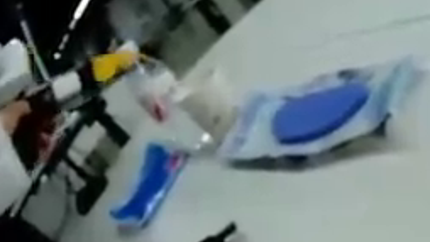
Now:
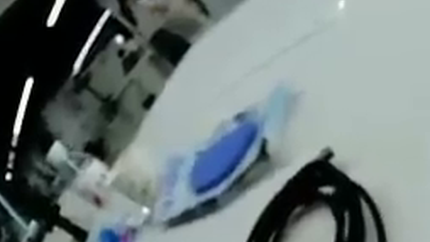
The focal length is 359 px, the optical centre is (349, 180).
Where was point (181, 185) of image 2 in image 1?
[261, 126]
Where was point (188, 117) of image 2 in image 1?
[274, 54]
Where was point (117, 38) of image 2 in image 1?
out of view
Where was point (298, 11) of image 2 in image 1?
out of view
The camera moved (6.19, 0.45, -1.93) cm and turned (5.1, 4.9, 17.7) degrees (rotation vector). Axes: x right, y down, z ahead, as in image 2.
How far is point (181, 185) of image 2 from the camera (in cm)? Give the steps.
In image 1: (261, 126)
Lens distortion: too large to triangulate
Depth ~ 40.2 cm
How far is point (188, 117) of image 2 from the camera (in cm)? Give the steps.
In image 1: (274, 54)
Lens distortion: too large to triangulate
Depth ~ 59.0 cm
